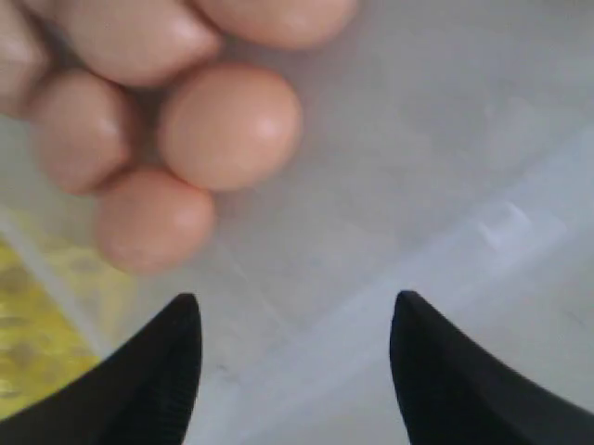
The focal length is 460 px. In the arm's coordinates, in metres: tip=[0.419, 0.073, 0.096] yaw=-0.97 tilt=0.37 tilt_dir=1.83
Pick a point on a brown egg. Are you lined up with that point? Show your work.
Brown egg: pixel (229, 130)
Going straight down, the gripper lands at: (362, 231)
Gap right in the image: about -0.044 m
Gap up in the image: about 0.045 m
Image right, in the arm's axes = (cos(yaw), sin(yaw)) = (cos(-0.97), sin(-0.97)) = (0.565, -0.825)
Image up, in the arm's axes = (-sin(yaw), cos(yaw)) = (0.825, 0.565)
Move = gap right * image right + gap up * image up = -0.044 * (0.565, -0.825) + 0.045 * (0.825, 0.565) = (0.012, 0.062) m
Goal = tip + move = (0.419, 0.073) + (0.012, 0.062) = (0.431, 0.135) m
Distance to move = sqrt(0.012^2 + 0.062^2) = 0.063 m
Lined up (within 0.02 m)? 0.063 >= 0.02, so no
